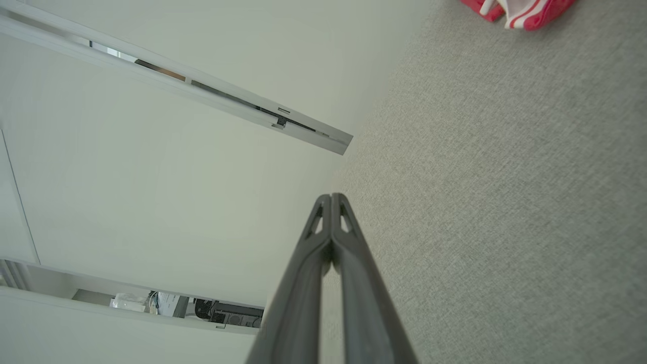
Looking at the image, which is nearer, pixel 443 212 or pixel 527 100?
pixel 527 100

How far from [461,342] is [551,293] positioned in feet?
0.212

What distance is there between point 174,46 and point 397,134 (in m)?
0.628

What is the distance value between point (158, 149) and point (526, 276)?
2.961 feet

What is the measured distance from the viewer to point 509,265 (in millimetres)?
146

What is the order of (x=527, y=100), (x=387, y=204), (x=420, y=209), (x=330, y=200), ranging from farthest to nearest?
(x=387, y=204) → (x=420, y=209) → (x=527, y=100) → (x=330, y=200)

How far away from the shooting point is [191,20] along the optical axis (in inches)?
23.13

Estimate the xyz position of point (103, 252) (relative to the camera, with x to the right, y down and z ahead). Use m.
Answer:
(-0.901, 0.290, 0.996)

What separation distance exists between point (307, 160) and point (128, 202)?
0.655m

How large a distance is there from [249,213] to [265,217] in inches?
2.30

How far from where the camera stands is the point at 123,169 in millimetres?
797

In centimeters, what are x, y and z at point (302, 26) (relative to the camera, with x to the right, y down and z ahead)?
(-5.1, -38.3, 61.3)

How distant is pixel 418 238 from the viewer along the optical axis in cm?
21.6

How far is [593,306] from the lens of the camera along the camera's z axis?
0.358 ft

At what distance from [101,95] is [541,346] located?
96.1 cm

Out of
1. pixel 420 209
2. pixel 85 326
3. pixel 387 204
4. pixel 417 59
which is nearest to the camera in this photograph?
pixel 420 209

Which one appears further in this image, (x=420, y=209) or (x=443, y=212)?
(x=420, y=209)

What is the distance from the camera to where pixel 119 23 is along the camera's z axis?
22.65 inches

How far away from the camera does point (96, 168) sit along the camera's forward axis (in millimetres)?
788

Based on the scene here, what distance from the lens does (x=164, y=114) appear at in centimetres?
71.1

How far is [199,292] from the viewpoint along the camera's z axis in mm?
1186

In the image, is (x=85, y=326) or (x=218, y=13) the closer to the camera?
(x=218, y=13)

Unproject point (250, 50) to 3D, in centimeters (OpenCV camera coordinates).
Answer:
(-18.5, -33.5, 63.6)
